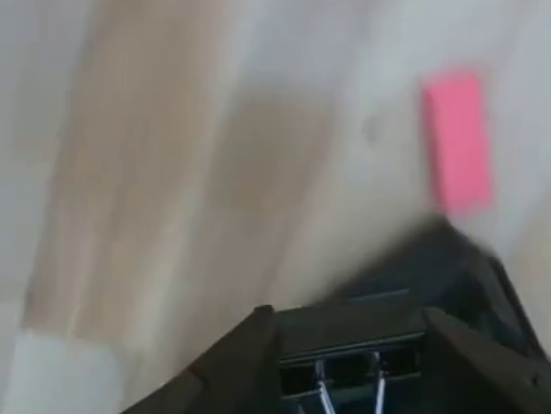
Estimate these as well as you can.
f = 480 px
Right now, the black binder clip at (350, 337) is 0.3 inches from the gripper tips.
